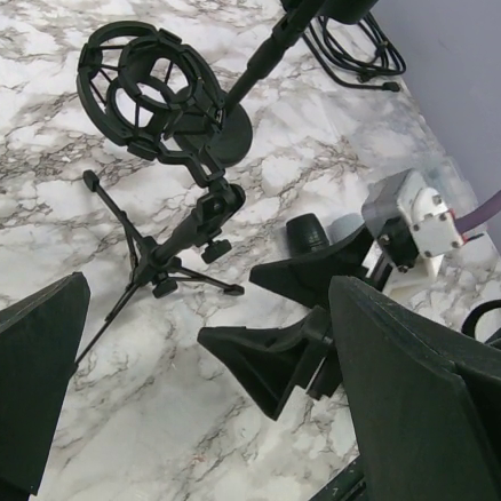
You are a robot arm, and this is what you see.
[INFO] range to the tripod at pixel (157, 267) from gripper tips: 227mm.
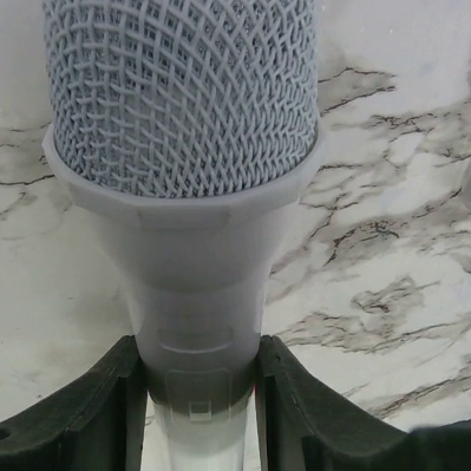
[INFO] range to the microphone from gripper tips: 95mm.
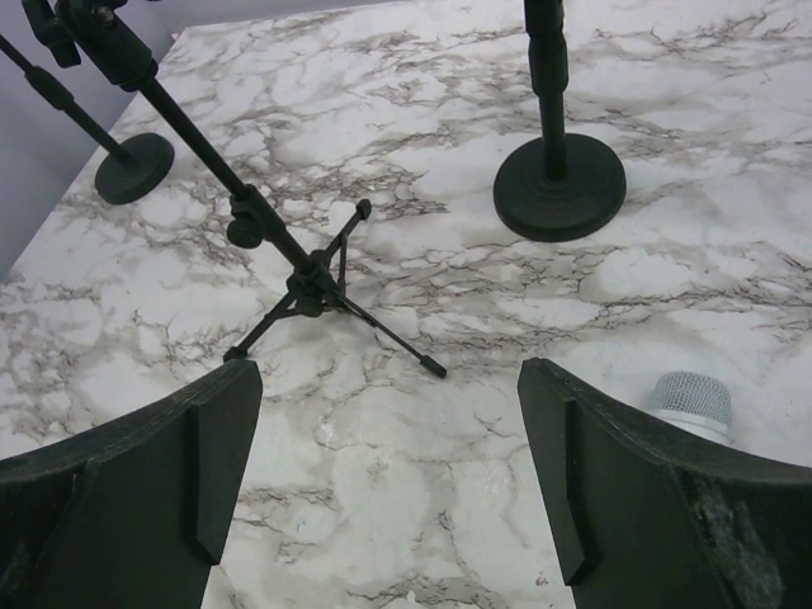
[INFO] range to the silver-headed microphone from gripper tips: 214mm.
